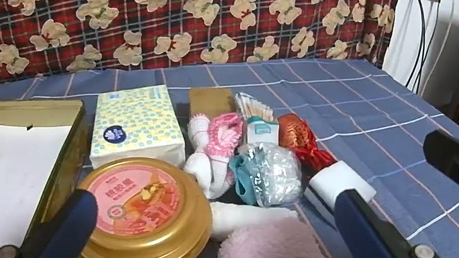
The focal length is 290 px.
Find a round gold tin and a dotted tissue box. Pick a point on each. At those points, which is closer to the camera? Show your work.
Round gold tin: pixel (143, 212), depth ~ 19.2 cm
Dotted tissue box: pixel (136, 130), depth ~ 28.0 cm
Depths: 19.2 < 28.0
Closer: round gold tin
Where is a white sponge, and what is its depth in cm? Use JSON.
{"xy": [340, 179], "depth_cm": 26.2}
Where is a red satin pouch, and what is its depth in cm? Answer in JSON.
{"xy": [301, 139], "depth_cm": 32.6}
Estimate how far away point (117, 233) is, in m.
0.17
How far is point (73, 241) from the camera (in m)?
0.08
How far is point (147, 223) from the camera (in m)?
0.18
